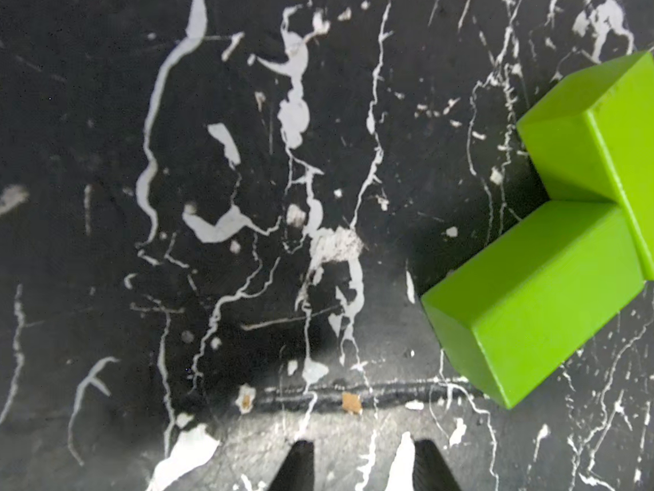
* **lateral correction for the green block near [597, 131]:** Right.
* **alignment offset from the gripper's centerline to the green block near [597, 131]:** 64 millimeters right / 66 millimeters up.
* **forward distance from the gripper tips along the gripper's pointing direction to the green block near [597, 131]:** 46 millimeters.
